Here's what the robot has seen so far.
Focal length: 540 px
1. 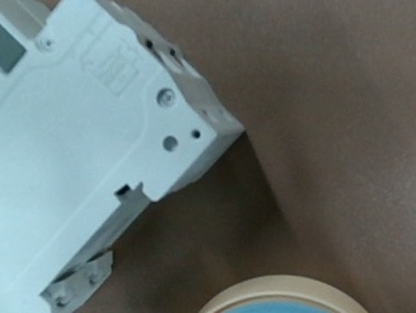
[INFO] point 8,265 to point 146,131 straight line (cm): 4.5
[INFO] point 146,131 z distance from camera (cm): 11.7
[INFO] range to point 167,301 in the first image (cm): 15.6
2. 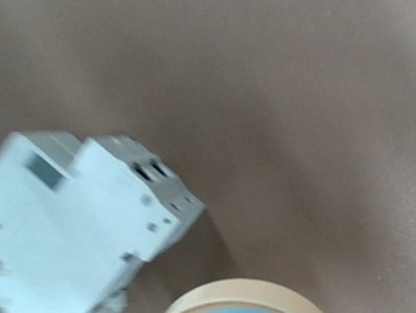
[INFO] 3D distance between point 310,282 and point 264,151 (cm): 5.6
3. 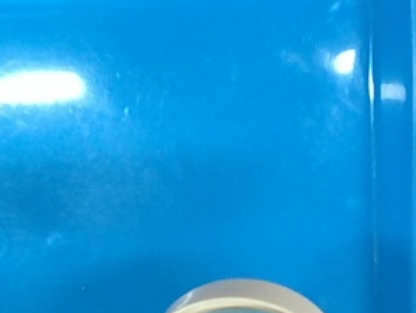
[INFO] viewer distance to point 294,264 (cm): 23.4
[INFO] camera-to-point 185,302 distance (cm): 14.4
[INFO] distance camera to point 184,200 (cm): 24.1
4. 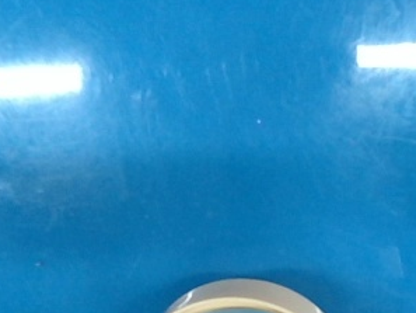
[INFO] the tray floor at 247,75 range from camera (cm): 16.2
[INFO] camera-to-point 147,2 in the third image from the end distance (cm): 22.4
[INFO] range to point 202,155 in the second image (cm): 22.2
